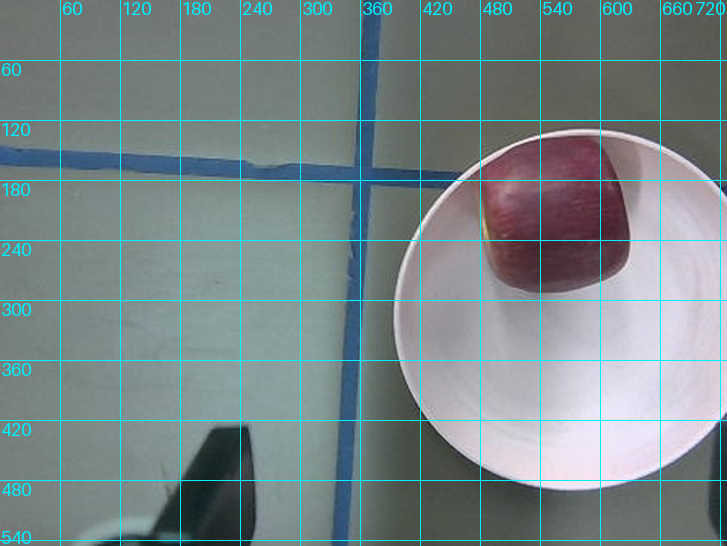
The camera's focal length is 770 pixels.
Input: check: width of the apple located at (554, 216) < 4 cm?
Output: No
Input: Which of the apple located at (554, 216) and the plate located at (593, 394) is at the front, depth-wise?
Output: apple
